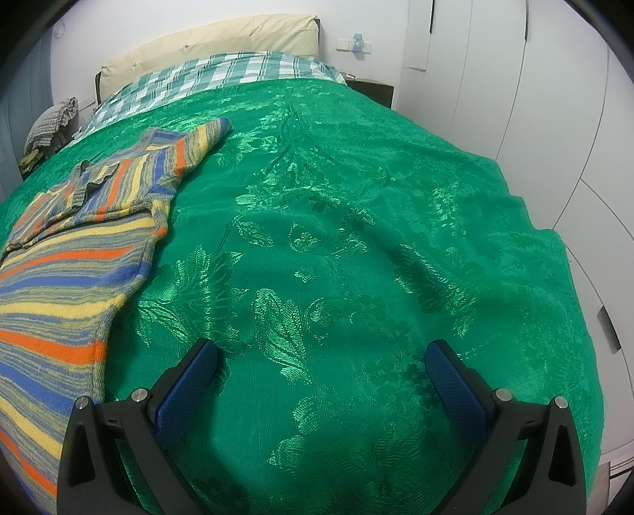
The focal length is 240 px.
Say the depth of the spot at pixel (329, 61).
~119.4 cm
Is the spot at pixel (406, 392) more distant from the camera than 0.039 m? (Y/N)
Y
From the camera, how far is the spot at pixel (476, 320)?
~10.1 cm
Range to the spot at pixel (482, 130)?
~75.0 cm
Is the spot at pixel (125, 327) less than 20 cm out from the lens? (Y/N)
Y
